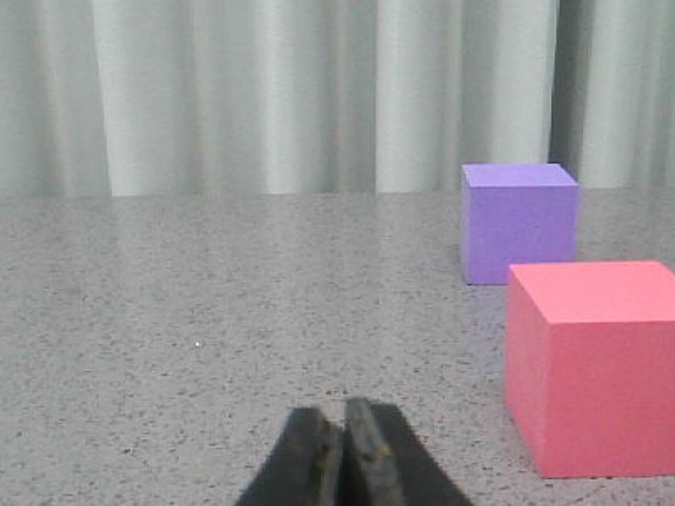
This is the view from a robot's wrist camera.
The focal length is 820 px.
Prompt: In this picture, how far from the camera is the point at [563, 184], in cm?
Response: 45.7cm.

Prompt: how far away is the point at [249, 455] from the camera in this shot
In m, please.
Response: Looks like 0.306m.

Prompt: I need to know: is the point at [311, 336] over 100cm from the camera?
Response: No.

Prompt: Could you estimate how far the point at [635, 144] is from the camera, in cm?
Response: I'd estimate 70.7cm.

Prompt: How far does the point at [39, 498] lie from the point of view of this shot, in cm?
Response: Close to 28.3cm.

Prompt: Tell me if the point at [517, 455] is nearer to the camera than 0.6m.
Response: Yes.

